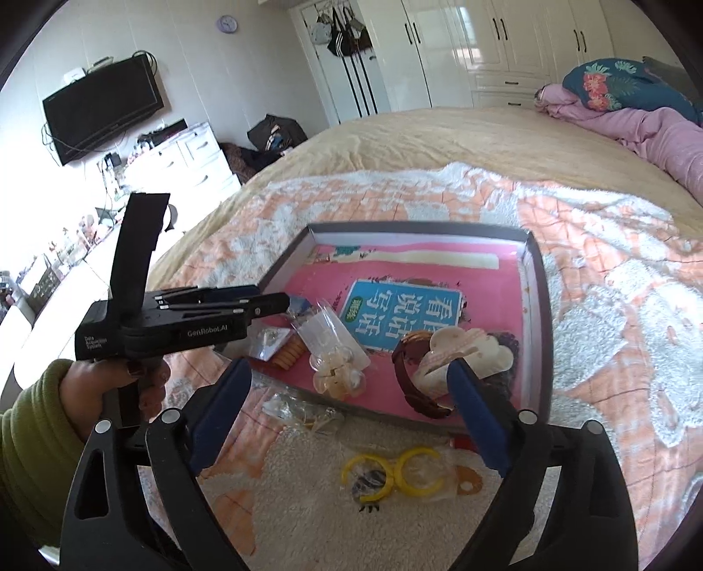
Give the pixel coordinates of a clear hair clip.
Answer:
[336,376]

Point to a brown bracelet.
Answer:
[405, 378]

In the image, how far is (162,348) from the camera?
128mm

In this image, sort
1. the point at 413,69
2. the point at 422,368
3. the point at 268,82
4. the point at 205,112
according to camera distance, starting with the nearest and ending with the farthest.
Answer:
the point at 422,368
the point at 205,112
the point at 413,69
the point at 268,82

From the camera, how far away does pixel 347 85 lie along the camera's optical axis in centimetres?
257.6

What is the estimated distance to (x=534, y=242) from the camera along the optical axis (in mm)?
241

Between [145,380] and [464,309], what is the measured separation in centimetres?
28.9

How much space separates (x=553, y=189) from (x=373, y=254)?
355 mm

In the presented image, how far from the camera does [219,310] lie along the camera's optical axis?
0.528 feet

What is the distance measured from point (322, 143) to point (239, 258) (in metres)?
0.795

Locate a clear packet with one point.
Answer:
(303, 411)

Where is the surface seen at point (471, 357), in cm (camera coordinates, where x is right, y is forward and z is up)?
(7.9, 15.9, -4.4)

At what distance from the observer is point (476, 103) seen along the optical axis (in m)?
1.790

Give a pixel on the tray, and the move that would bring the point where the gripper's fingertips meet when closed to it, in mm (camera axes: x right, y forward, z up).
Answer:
(538, 308), offset (176, 77, 19)

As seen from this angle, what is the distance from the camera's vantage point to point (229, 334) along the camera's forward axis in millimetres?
156

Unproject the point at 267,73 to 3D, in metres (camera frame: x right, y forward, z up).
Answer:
(-0.801, 1.929, 2.118)

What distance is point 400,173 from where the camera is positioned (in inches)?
21.37

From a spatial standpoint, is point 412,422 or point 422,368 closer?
point 412,422

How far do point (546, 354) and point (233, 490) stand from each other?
0.280 m

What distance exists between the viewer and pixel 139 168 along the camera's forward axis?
38.63 inches

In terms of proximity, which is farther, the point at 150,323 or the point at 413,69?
the point at 413,69
